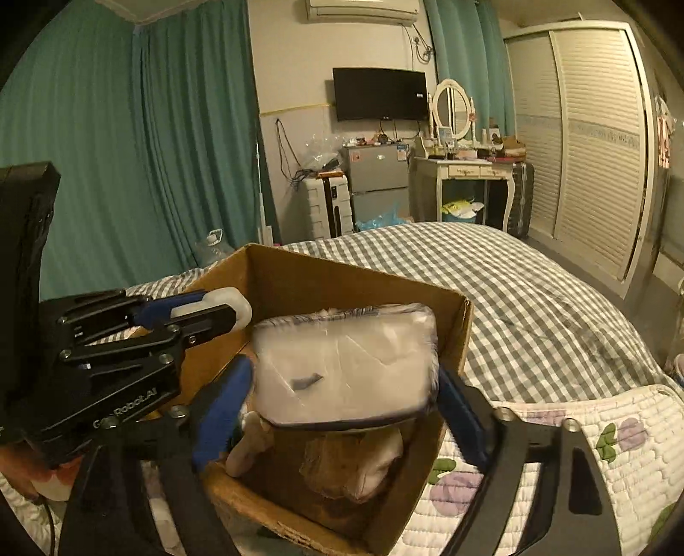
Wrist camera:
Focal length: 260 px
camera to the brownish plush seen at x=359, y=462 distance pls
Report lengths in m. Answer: 0.13
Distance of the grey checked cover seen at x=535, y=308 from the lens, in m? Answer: 0.27
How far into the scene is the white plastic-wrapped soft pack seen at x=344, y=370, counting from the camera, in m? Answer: 0.12
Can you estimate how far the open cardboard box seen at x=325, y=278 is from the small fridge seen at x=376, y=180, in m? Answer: 1.50
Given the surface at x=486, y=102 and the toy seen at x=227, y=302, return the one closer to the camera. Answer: toy seen at x=227, y=302
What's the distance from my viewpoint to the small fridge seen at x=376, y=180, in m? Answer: 1.55
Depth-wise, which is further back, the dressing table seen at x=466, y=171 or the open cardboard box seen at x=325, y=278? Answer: dressing table
